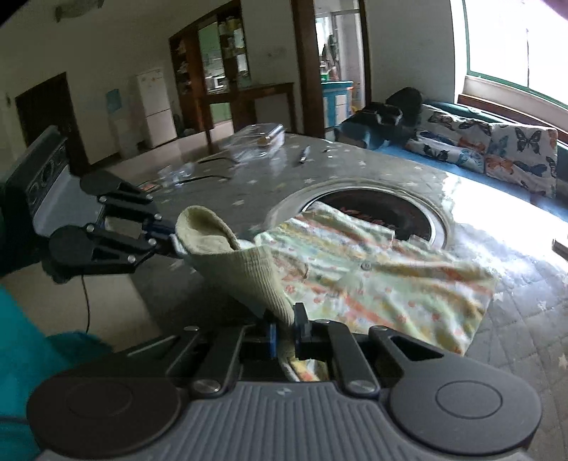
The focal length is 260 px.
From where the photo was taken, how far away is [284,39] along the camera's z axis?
2.27 metres

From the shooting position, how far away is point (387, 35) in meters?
1.58

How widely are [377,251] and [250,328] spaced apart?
293mm

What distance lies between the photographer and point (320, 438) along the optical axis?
0.04 metres

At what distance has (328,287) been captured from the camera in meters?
0.30

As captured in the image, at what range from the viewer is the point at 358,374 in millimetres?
61

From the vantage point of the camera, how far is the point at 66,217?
0.587 feet

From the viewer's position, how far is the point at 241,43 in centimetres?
278.2

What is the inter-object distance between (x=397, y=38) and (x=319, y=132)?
1.52 m

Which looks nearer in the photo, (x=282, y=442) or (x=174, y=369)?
(x=282, y=442)

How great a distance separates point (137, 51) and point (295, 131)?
332.2cm

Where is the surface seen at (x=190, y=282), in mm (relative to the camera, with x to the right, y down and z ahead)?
(-129, 51, 346)

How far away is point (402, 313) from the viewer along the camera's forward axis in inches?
10.28

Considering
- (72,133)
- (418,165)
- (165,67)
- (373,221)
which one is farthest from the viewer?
(165,67)

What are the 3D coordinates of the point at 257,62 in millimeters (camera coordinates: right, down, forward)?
(-328, -2240, 2670)

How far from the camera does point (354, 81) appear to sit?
144.21 inches

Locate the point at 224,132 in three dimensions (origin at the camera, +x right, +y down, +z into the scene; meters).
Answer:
(-0.922, -1.772, 3.794)

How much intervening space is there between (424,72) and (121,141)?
4.45m

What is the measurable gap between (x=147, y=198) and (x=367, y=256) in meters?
0.28

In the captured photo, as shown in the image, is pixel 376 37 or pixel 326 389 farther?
pixel 376 37

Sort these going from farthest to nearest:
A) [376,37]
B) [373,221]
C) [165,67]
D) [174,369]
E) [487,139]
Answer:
[165,67] > [376,37] > [487,139] > [373,221] > [174,369]

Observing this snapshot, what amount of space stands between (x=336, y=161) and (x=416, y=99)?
156.5 centimetres

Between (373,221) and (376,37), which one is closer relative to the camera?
(373,221)
